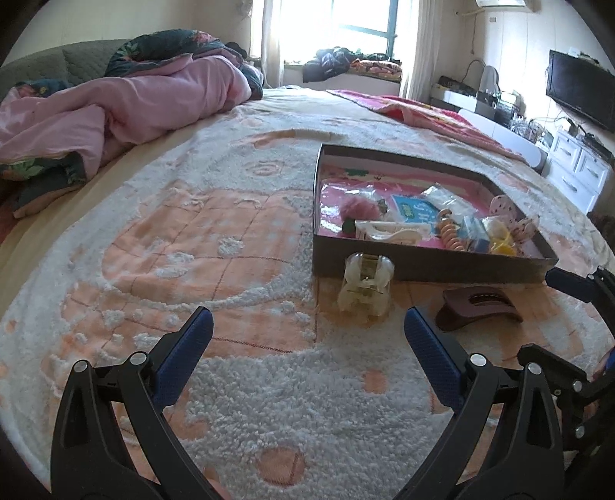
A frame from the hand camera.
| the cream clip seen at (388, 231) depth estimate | 0.191 metres. |
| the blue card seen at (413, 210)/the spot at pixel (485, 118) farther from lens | The spot at pixel (485, 118). |
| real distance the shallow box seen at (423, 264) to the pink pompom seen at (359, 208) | 0.074 metres. |
